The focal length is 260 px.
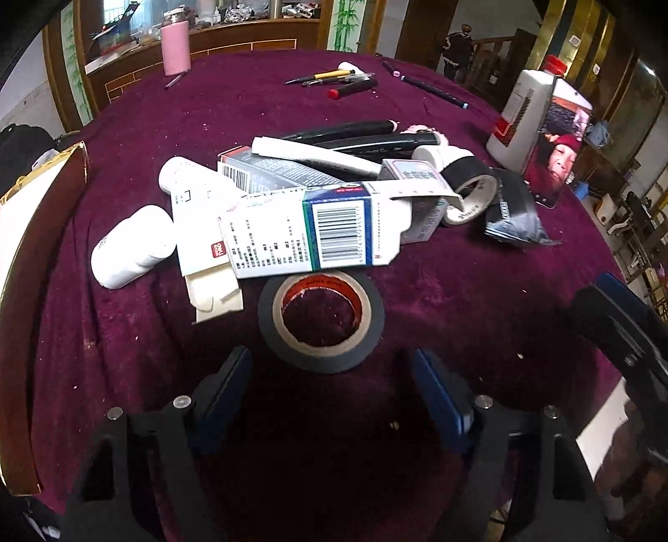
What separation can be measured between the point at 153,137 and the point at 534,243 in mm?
397

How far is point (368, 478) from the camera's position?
0.306 ft

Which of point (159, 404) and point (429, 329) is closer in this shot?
point (159, 404)

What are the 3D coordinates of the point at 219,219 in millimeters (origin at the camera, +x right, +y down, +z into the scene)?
(-50, -27, 104)

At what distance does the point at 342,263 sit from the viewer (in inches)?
4.72

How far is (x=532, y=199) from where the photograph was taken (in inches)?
6.08

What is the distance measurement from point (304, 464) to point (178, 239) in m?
0.13

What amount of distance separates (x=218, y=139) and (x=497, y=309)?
0.947ft

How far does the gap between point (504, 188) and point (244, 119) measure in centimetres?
27.5

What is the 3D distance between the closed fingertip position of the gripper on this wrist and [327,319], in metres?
0.01

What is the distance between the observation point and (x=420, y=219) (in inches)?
5.73

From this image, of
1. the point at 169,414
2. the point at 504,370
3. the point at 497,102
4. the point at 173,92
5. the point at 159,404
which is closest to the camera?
the point at 169,414

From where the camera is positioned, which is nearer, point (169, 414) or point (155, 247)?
point (169, 414)

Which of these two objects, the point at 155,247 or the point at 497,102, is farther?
the point at 497,102

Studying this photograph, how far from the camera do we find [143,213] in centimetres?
10.7

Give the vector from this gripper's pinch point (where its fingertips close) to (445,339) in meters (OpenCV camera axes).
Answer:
(0.066, 0.000, 0.006)

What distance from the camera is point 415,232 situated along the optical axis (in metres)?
0.16

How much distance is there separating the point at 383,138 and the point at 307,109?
133 mm

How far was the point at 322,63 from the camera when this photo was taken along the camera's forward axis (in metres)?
0.40

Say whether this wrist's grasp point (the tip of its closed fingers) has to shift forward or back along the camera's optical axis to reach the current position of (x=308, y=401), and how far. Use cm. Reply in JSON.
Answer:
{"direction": "back", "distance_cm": 1.9}

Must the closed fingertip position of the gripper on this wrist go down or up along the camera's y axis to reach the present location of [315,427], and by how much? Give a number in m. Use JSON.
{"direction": "down", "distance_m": 0.034}

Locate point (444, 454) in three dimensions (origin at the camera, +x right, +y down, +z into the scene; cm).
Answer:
(5.8, 9.1, 10.1)

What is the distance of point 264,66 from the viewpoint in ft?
1.21

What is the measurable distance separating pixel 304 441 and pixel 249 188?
0.15 metres

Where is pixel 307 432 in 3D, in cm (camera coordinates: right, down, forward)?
(-1.2, 7.0, 10.3)

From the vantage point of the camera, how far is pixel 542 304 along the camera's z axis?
0.16 m

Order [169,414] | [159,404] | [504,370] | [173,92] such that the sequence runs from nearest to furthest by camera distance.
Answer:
[169,414] → [159,404] → [504,370] → [173,92]
